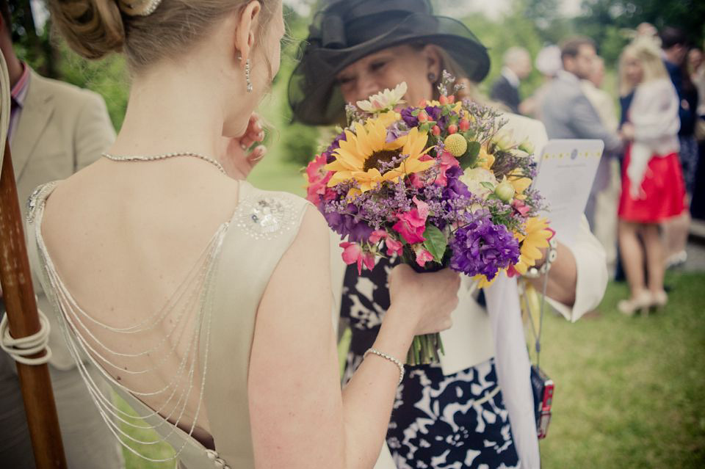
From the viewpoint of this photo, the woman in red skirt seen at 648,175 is 4.30 m away.
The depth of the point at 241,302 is 0.97 m.
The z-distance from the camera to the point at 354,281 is 1.73 m.
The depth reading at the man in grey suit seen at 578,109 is 4.18 m.
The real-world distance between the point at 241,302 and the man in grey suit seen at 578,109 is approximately 3.62 m.
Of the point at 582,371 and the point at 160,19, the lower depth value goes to the point at 160,19.
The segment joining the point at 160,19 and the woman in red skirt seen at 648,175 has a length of 3.85 m.
